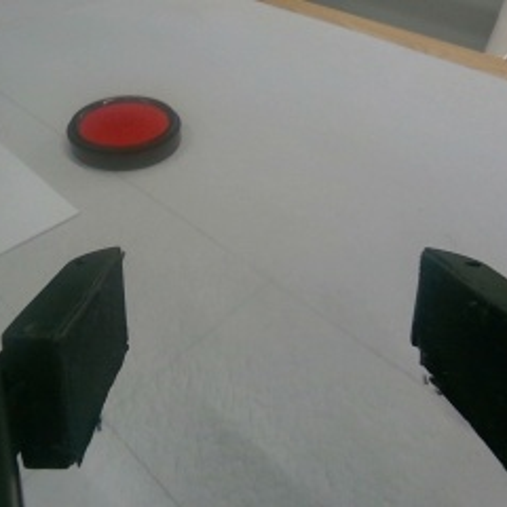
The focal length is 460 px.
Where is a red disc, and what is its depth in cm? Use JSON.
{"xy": [125, 123], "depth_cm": 28.3}
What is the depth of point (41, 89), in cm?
34.0
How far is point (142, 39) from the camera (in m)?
0.41
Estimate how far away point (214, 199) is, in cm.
25.1
